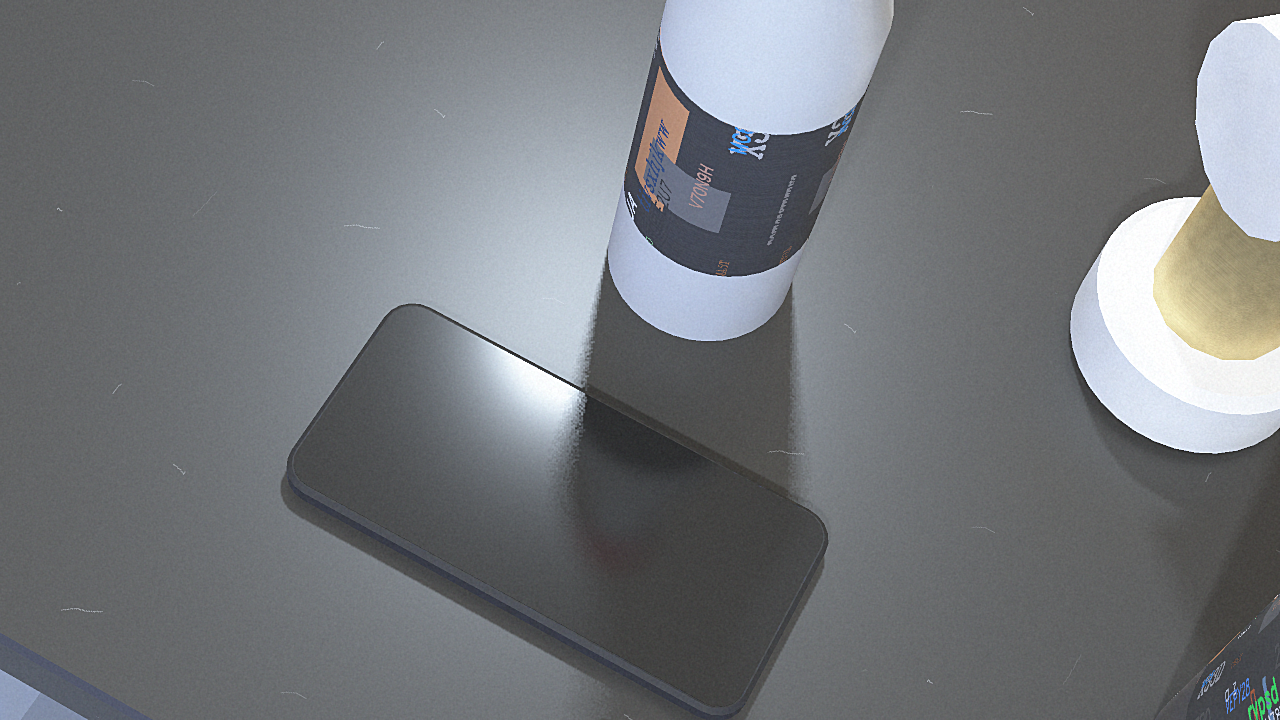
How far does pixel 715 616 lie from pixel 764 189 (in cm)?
12.5

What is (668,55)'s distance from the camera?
1.933ft

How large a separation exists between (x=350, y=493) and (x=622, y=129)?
163 mm

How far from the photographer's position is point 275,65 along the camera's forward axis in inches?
28.11

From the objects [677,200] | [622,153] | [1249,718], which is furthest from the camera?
[622,153]

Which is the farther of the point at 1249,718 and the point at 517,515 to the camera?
the point at 517,515

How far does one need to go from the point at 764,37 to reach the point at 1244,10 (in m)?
0.295

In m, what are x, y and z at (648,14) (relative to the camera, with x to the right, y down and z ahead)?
(0.003, -0.118, 0.745)

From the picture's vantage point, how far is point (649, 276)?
2.188ft

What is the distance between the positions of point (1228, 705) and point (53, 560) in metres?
0.327

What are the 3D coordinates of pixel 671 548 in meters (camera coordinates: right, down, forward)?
(0.009, 0.055, 0.642)

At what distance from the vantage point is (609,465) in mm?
652

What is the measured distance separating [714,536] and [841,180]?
0.143 meters

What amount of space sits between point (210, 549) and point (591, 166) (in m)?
0.180

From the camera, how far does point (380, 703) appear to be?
615 millimetres

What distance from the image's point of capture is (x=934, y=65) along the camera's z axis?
0.752m

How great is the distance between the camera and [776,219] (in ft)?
2.058

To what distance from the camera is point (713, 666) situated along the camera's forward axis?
2.053 ft

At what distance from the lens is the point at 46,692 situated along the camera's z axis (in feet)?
2.063

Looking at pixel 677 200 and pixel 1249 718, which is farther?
pixel 677 200

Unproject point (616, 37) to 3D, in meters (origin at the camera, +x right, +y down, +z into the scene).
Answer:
(-0.008, -0.109, 0.739)

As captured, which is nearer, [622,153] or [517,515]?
[517,515]

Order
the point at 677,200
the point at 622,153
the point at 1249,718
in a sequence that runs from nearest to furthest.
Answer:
the point at 1249,718, the point at 677,200, the point at 622,153
